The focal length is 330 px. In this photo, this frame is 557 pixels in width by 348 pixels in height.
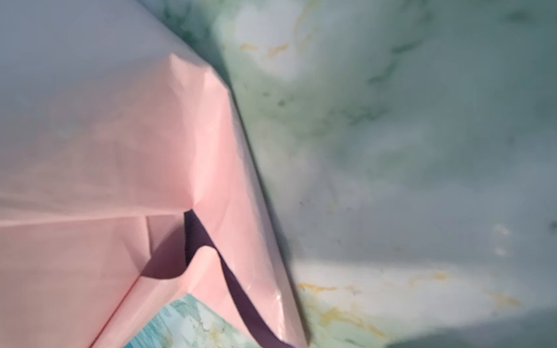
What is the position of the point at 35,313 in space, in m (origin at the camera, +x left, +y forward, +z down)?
(0.074, 0.103, 0.040)

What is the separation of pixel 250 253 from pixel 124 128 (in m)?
0.05

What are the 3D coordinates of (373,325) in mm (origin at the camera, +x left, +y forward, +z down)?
(-27, 89, 40)

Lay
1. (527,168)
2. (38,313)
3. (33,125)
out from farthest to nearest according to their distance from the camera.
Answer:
1. (38,313)
2. (33,125)
3. (527,168)

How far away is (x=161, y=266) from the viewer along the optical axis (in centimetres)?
13.7

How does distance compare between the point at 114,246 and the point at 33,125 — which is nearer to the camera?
the point at 33,125

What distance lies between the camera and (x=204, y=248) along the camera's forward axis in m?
0.14

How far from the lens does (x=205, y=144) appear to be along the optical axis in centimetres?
10.4

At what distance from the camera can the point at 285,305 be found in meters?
0.11

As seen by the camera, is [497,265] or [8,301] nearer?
[497,265]

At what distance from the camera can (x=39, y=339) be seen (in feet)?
0.35

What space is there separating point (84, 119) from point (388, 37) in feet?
0.23

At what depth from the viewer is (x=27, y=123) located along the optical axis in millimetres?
76

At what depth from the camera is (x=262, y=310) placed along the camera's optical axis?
0.11 metres

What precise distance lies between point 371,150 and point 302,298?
6.3cm

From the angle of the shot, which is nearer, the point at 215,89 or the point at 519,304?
the point at 519,304

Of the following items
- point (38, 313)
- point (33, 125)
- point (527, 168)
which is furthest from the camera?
point (38, 313)

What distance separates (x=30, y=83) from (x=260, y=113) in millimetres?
52

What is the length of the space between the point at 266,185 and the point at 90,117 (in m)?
0.05

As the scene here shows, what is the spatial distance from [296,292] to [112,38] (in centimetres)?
8.9

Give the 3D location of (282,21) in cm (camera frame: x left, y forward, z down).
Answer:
(-0.1, 7.1, -3.0)

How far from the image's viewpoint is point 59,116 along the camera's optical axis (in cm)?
7.9

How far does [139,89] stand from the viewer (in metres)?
0.09
